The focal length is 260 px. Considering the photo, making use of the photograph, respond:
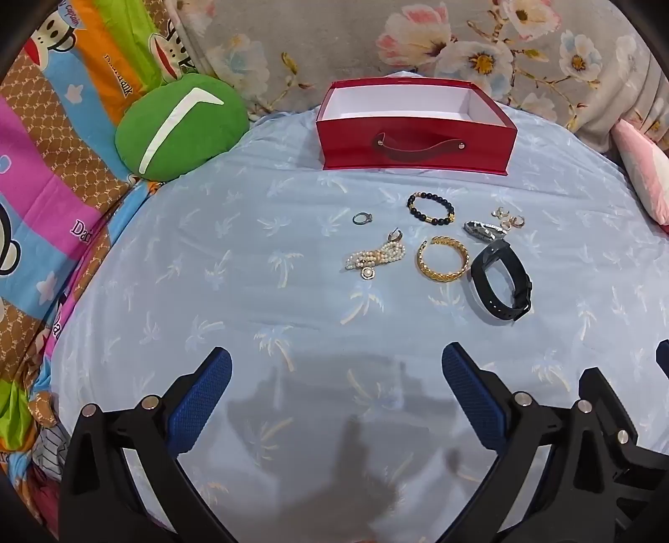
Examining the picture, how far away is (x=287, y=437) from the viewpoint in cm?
17.4

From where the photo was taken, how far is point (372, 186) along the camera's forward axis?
35.4 centimetres

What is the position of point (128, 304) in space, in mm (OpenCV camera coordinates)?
(-299, 49, 282)

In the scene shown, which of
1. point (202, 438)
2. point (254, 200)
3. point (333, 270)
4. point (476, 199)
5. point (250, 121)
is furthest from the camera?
point (250, 121)

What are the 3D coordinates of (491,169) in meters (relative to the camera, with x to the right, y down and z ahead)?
(0.271, -0.174, 0.358)

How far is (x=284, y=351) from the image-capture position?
0.223 meters

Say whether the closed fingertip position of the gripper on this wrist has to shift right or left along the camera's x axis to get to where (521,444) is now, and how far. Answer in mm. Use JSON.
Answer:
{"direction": "right", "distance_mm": 51}

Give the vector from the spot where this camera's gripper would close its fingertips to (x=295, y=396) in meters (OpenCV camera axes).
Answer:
(-0.032, 0.070, 0.066)

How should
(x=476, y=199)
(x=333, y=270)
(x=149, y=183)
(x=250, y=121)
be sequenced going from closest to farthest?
(x=333, y=270) → (x=476, y=199) → (x=149, y=183) → (x=250, y=121)

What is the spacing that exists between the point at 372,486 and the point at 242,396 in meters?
0.134

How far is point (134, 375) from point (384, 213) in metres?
0.372

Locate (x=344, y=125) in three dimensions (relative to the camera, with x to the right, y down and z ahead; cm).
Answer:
(1.5, -21.9, 34.2)

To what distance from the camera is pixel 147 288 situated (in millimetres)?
296

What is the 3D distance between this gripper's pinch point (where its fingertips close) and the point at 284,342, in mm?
113

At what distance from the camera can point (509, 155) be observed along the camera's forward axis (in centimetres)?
32.3

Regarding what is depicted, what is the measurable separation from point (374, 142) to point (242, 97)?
1.585 ft

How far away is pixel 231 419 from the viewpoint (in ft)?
0.609

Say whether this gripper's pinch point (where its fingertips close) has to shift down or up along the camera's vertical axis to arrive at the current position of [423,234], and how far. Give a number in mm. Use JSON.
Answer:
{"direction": "up", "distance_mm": 78}

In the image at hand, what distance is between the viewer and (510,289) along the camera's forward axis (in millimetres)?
226

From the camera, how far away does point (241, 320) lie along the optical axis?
25.0 cm

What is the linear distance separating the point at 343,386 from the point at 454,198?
0.935 ft

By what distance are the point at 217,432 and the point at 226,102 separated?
0.709 metres

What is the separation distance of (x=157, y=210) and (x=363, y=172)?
0.415 m

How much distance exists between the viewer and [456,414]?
0.166 metres

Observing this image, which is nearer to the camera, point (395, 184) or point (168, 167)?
point (395, 184)

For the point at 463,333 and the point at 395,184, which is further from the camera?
the point at 395,184
